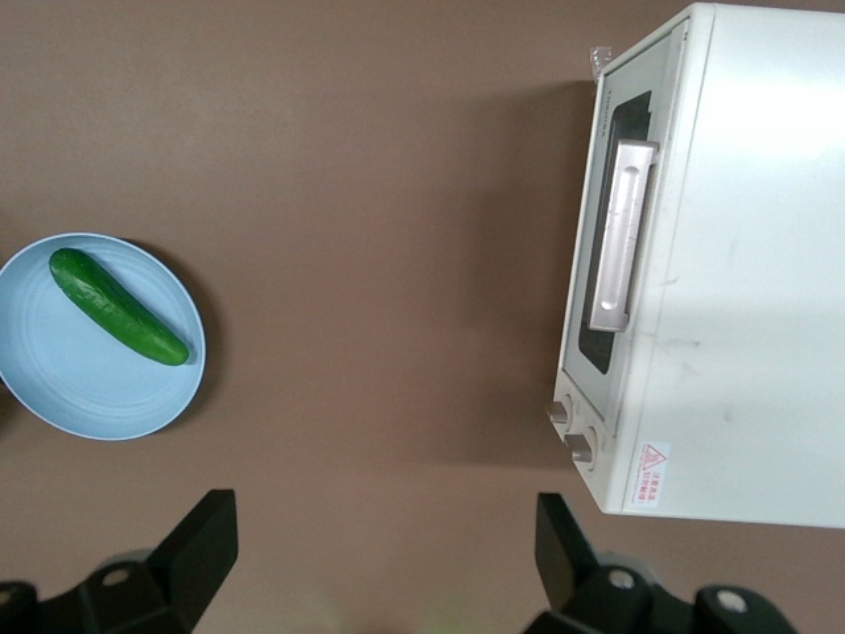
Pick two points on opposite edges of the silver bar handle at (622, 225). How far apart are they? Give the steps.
Actual size ≈ 13.1 cm
Edge pixels: (605, 330), (637, 141)
Size in the image = √((637 − 605)² + (330 − 141)²) = 192 px
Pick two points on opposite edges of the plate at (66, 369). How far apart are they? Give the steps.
Actual size ≈ 22.6 cm
Edge pixels: (102, 235), (102, 439)
Size in the image = 439 − 235 = 204 px
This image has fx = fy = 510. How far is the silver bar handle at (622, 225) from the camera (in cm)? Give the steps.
Depth = focal length × actual size / size in the image = 510 × 13.1 / 192 = 34.8 cm
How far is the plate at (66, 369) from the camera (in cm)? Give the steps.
Depth = focal length × actual size / size in the image = 510 × 22.6 / 204 = 56.5 cm
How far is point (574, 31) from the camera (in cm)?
50.0
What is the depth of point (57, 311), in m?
0.542
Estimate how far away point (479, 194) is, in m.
0.532
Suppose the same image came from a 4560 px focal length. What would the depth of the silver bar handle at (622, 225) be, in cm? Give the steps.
Depth = focal length × actual size / size in the image = 4560 × 13.1 / 192 = 311.1 cm
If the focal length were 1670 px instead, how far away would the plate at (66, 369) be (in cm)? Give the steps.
Depth = focal length × actual size / size in the image = 1670 × 22.6 / 204 = 185.0 cm
